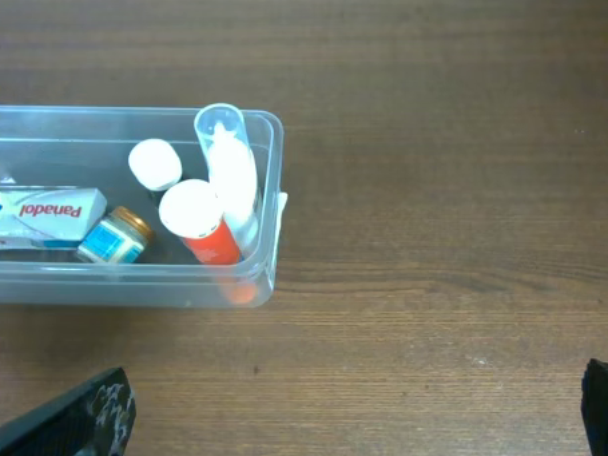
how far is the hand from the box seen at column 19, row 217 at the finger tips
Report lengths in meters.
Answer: About 0.376 m from the box seen at column 19, row 217.
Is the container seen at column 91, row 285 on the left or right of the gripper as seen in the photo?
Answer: Confirmed: left.
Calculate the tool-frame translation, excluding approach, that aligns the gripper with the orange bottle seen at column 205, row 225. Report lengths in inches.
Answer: It's 2.9 in left and 0.9 in down in the gripper's frame.
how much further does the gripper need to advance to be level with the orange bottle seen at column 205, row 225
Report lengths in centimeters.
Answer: That'd be 14.6 cm.
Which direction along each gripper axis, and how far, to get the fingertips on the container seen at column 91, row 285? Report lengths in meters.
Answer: Using the gripper's own axes, the move from the fingertips to the container seen at column 91, row 285 is 0.178 m left, 0.089 m down and 0.190 m forward.
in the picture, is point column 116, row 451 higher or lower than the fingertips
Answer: In the picture, point column 116, row 451 appears lower than the fingertips.
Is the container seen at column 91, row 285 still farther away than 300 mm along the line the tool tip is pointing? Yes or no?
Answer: no
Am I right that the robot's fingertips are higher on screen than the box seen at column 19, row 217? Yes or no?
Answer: No.
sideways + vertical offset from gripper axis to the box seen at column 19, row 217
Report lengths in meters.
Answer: The sideways and vertical offset from the gripper's axis to the box seen at column 19, row 217 is 0.267 m left and 0.064 m down.
